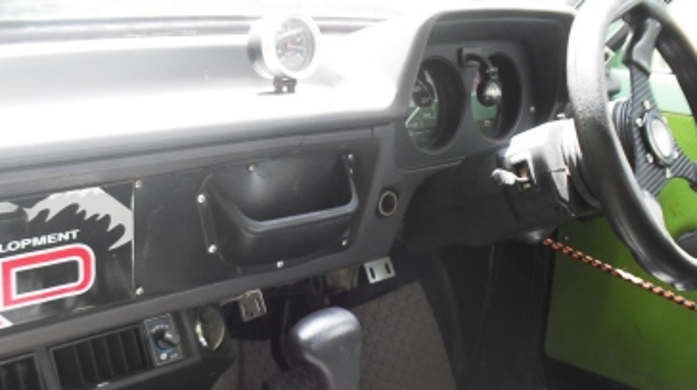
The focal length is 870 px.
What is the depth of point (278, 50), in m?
0.910
